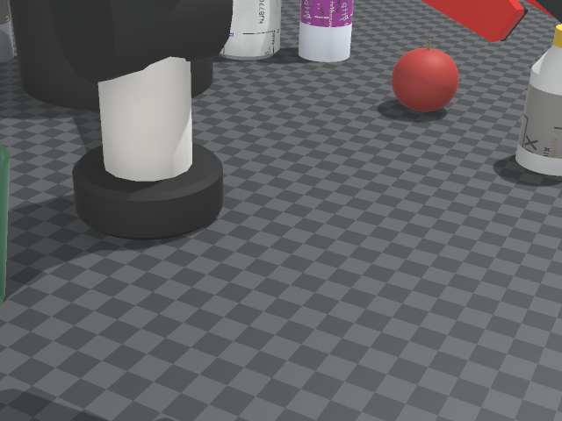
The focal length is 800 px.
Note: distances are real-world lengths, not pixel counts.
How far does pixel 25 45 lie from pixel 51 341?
40.6 centimetres

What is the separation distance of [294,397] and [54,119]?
1.392 ft

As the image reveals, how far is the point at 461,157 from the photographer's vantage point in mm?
674

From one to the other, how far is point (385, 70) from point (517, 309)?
1.529 feet

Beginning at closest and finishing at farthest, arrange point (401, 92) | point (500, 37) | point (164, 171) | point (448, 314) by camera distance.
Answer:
1. point (500, 37)
2. point (448, 314)
3. point (164, 171)
4. point (401, 92)

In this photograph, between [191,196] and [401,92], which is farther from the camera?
[401,92]

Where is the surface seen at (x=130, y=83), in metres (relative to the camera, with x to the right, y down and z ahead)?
(-0.094, -0.079, 0.500)

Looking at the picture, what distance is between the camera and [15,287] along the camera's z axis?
476 mm

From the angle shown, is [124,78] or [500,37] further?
[124,78]

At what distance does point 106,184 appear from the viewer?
0.53m

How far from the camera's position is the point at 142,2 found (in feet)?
1.53

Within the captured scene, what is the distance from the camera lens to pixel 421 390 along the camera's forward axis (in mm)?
404

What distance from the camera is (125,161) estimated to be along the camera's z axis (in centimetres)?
52.7

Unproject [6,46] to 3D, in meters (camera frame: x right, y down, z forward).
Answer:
(-0.298, -0.178, 0.867)

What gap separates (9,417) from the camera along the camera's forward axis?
0.38m

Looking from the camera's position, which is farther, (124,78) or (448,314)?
(124,78)

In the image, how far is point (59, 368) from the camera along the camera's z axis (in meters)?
0.41

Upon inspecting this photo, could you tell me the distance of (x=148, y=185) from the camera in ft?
1.72

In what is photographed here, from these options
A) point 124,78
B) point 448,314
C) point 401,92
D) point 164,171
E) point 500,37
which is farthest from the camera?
point 401,92

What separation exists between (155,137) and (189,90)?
0.131 ft

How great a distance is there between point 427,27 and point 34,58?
54.1cm

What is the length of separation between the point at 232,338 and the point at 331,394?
0.223ft

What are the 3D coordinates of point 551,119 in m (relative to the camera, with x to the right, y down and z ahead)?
(0.213, -0.072, 0.629)
